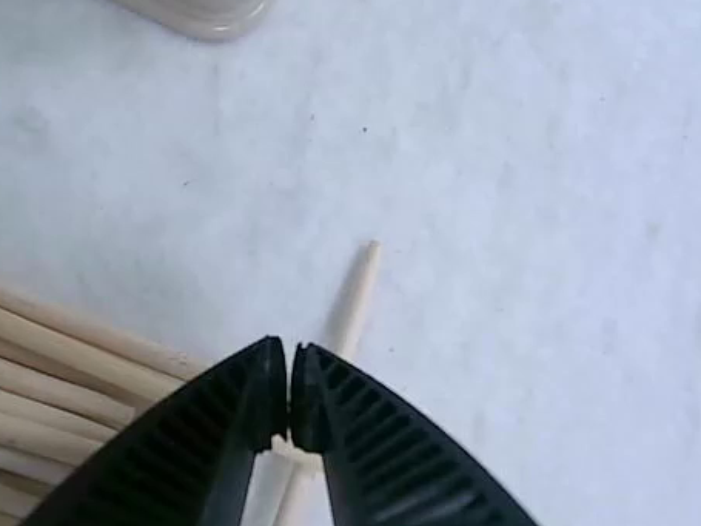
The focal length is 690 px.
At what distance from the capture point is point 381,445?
10.3 cm

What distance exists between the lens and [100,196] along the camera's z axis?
166 mm

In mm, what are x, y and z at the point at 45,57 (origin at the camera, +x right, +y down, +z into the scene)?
(-75, -50, 171)

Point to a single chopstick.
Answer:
(358,303)

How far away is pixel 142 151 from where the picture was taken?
0.172 metres

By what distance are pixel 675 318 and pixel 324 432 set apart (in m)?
0.133

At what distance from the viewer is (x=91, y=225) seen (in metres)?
0.164

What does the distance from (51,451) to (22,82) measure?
0.287 feet

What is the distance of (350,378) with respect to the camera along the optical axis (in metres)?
0.123

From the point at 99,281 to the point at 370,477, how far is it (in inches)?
3.65

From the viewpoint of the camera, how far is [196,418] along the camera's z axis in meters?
0.109

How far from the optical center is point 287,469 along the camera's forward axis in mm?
163

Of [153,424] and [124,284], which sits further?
[124,284]

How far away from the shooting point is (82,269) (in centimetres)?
16.0

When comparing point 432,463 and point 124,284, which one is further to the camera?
point 124,284

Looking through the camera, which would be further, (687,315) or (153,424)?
(687,315)

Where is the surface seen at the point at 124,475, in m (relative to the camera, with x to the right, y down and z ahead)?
(-0.032, 0.030, 0.096)
